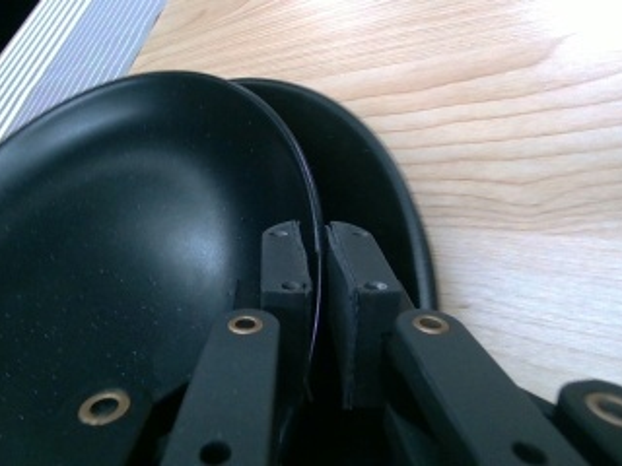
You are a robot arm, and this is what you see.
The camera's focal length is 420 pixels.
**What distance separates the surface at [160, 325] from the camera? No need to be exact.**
15 centimeters.

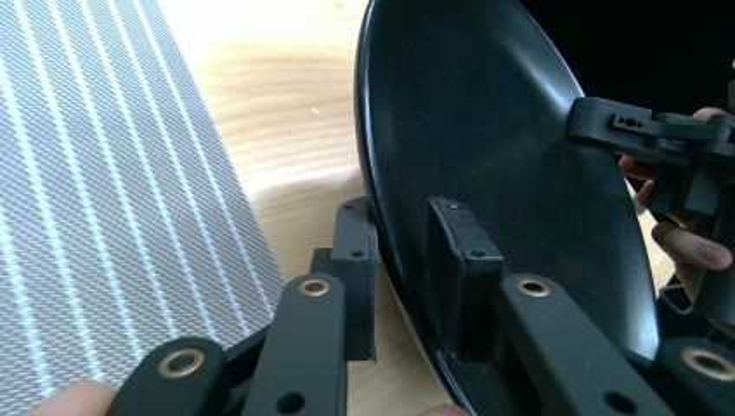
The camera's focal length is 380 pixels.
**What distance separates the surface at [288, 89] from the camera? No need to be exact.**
24 centimeters.

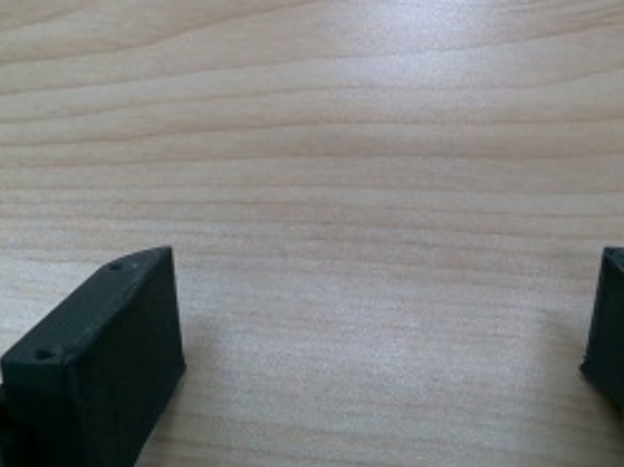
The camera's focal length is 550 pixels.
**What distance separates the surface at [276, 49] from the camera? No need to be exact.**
15 centimeters.

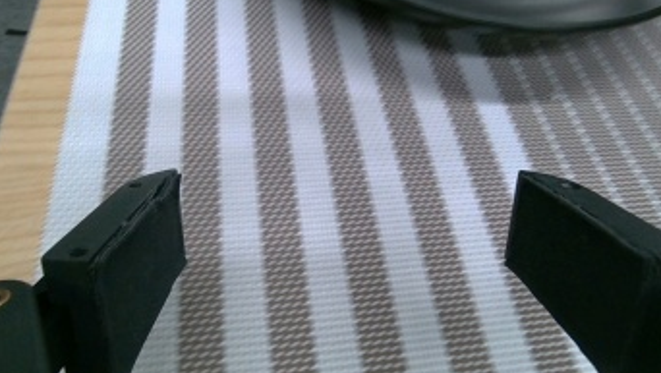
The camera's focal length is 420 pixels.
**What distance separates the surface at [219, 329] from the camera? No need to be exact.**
11 centimeters.

